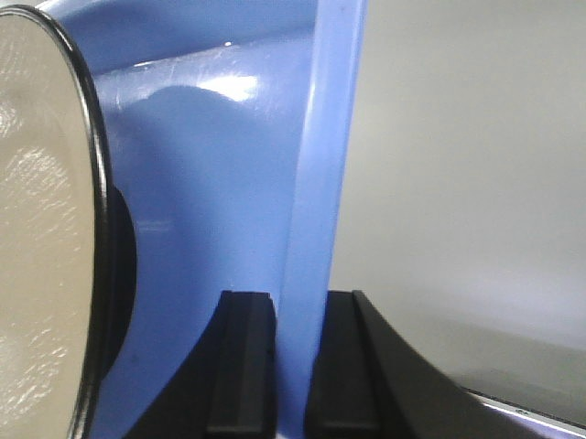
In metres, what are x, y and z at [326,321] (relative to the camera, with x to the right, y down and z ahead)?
(0.007, 0.025, 0.098)

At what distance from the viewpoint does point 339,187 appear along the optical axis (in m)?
0.105

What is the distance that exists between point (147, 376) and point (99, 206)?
3.84 inches

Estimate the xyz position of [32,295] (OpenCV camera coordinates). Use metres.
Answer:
(-0.107, 0.038, 0.188)

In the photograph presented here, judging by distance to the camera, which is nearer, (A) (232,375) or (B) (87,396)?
(A) (232,375)

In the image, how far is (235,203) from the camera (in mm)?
180

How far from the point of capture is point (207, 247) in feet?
0.603

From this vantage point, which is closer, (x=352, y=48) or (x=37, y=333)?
(x=352, y=48)

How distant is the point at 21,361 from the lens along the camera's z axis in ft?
0.611

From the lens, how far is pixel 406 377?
0.250 ft

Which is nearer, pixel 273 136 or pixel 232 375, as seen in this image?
pixel 232 375

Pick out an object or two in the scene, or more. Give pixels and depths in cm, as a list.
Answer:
- lip (315, 230): 10.4 cm
- disk (40, 230): 18.9 cm

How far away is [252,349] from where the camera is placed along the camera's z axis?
3.43 inches

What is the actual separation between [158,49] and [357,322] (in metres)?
0.163

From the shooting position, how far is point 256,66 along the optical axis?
0.592ft

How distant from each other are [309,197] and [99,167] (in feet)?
0.179

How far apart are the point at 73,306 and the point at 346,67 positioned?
0.134m

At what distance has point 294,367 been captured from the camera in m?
0.091
